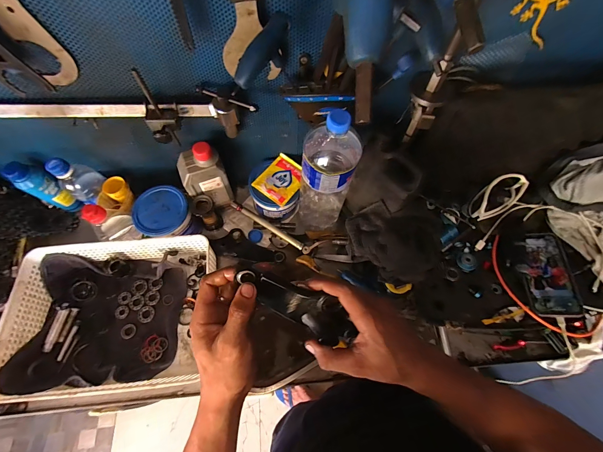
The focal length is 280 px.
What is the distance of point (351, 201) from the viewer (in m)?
0.613

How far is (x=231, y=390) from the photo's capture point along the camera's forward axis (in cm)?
28.0

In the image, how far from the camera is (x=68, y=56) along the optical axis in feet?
1.175

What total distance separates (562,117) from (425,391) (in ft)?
1.641

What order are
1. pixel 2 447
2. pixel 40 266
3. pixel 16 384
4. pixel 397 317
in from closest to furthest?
pixel 397 317
pixel 16 384
pixel 40 266
pixel 2 447

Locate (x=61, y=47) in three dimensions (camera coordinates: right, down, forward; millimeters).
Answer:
(-298, -221, 350)

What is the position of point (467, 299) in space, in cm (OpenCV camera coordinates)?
(30.3, 13.5, 51.4)

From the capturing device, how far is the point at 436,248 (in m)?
0.539

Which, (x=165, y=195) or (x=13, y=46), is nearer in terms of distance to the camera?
(x=13, y=46)

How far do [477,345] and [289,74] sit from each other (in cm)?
58.5

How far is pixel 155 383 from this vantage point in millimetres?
434

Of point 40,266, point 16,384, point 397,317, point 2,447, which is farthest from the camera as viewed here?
point 2,447

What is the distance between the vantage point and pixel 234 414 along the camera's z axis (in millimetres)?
296

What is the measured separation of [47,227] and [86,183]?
149mm

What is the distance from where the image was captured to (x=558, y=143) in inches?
20.23

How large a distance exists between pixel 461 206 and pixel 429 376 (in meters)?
0.413

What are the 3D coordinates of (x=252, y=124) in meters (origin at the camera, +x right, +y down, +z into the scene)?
(-0.088, -0.182, 0.505)

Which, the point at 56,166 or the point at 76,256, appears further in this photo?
the point at 76,256

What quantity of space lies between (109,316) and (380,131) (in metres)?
0.601

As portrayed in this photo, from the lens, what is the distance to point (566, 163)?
0.539 m

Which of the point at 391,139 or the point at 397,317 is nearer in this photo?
the point at 397,317

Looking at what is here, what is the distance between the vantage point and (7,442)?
1.128 metres

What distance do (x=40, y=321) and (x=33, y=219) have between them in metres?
0.216
